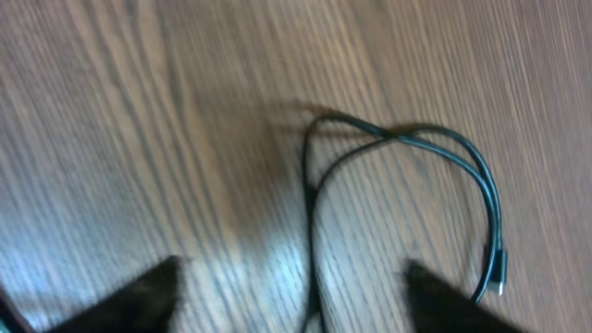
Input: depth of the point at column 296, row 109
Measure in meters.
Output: The point at column 296, row 109 sits about 0.167 m away.
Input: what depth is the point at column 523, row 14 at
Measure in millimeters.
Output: Roughly 205 mm.
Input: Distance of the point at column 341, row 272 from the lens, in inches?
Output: That's 7.0 in.
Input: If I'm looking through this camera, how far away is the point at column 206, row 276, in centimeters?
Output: It's roughly 15.8 cm from the lens.
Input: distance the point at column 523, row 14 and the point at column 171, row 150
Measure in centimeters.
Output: Looks like 24.6 cm.
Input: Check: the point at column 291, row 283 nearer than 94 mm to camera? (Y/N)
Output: N
